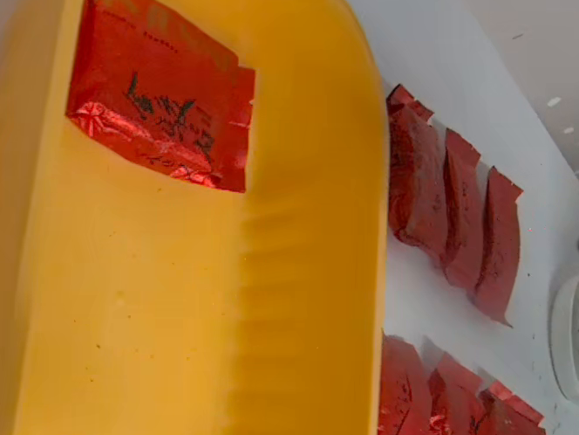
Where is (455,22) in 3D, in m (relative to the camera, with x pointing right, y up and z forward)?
(0.113, 0.136, 0.555)

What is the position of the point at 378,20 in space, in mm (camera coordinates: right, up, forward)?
(48, 117, 450)

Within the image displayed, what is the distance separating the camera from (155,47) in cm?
23.7

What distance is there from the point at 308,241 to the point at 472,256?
0.237 m

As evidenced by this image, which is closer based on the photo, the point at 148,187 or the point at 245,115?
the point at 148,187

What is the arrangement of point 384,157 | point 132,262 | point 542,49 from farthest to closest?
point 542,49
point 384,157
point 132,262

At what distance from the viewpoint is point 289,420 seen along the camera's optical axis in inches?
9.84

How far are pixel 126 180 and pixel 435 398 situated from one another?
26.8 centimetres

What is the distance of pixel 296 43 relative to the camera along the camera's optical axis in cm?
27.4

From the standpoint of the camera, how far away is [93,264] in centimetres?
21.7

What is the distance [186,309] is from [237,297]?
0.032 meters

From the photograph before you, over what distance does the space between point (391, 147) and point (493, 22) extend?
0.291 metres

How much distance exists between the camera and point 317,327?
26.2 centimetres

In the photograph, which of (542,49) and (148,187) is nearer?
(148,187)

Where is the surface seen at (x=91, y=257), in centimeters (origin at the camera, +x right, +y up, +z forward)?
(-7.3, -1.3, 21.7)

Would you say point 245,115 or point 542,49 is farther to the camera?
point 542,49

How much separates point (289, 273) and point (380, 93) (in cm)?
7.7

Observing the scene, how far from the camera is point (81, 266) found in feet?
0.694

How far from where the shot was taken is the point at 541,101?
0.742 m

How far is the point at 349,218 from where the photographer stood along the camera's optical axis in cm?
27.3

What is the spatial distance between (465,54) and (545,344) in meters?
0.251

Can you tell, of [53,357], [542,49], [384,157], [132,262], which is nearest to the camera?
[53,357]

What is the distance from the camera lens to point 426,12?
1.680ft
